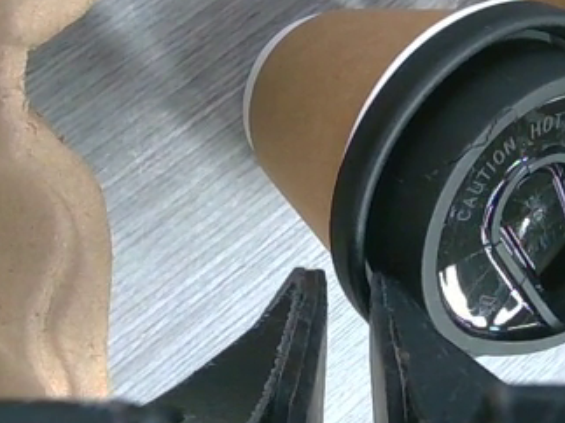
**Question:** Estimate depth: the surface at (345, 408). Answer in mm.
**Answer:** About 295 millimeters.

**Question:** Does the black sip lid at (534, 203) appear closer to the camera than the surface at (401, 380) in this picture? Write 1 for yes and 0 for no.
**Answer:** 0

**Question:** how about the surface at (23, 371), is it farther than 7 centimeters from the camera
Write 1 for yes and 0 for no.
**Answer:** 1

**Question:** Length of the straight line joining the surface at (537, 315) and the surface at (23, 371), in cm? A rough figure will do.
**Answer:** It's about 12 centimeters.

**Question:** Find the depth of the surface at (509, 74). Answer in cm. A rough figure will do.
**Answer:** About 13 centimeters.

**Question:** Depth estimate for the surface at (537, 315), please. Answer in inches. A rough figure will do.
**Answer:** The depth is 6 inches.

